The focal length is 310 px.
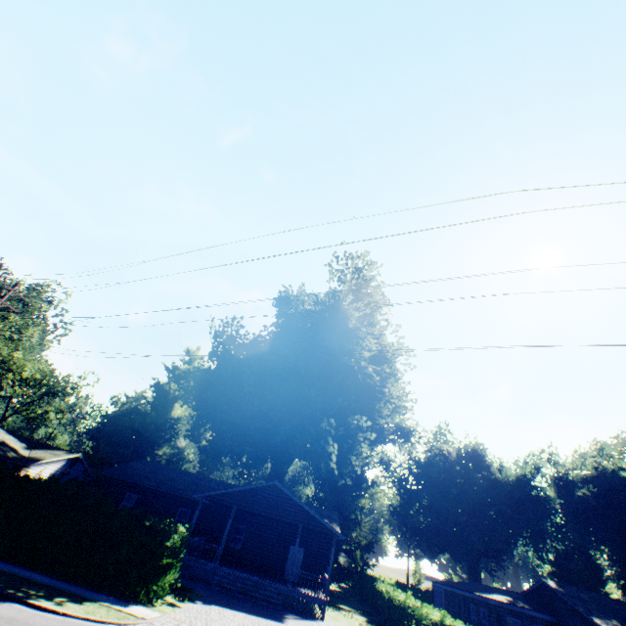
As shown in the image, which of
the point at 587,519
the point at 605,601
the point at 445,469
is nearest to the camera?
the point at 605,601

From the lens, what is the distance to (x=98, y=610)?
1076 cm

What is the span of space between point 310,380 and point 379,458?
86.9 feet

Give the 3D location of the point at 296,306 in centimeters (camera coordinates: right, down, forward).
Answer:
(-209, -82, 4056)

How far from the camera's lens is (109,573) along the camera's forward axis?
43.3 feet

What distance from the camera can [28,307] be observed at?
4391cm

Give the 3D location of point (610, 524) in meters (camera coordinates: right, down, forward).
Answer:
(35.53, 25.27, 37.34)

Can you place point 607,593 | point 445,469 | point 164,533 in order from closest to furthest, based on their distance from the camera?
point 164,533 < point 445,469 < point 607,593

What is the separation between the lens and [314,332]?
29984 millimetres

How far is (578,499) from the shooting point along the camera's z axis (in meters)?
35.4

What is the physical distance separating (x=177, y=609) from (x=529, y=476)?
48.8 metres

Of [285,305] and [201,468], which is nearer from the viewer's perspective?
[285,305]

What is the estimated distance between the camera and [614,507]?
3491 centimetres

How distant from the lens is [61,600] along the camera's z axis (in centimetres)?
1077

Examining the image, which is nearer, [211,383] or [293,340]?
[293,340]

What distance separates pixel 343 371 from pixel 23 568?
22.7 m

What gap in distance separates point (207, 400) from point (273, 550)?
49.1 ft

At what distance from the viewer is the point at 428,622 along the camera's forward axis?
16.9 meters

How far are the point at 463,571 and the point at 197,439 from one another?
7115cm

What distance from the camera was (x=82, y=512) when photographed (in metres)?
14.6

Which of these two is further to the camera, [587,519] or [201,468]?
[201,468]

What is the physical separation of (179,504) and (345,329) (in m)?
21.1

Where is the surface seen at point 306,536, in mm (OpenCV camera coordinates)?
(-527, 18543, 25969)
